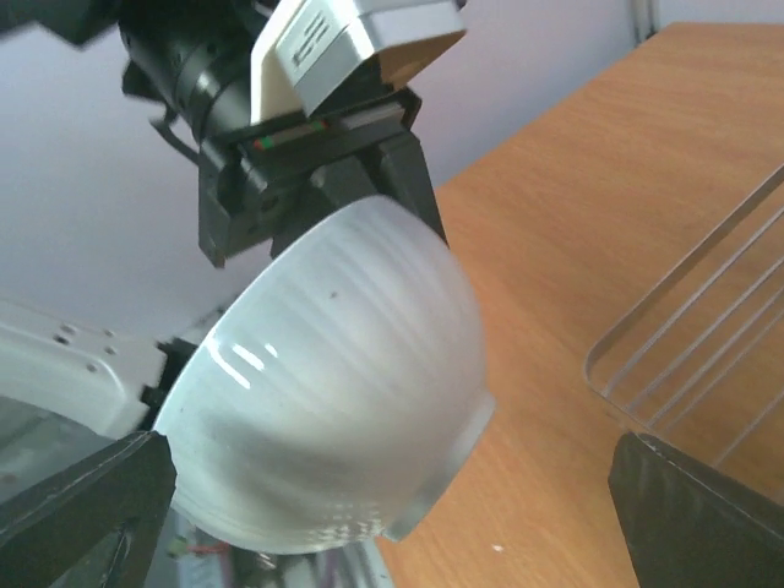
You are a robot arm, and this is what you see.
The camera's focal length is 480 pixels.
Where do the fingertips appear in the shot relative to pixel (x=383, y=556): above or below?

Above

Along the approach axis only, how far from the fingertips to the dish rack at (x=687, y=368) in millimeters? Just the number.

215

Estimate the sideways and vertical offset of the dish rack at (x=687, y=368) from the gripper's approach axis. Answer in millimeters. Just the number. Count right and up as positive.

(212, -127)

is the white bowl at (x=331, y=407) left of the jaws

Yes

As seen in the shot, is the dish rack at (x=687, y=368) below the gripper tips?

No

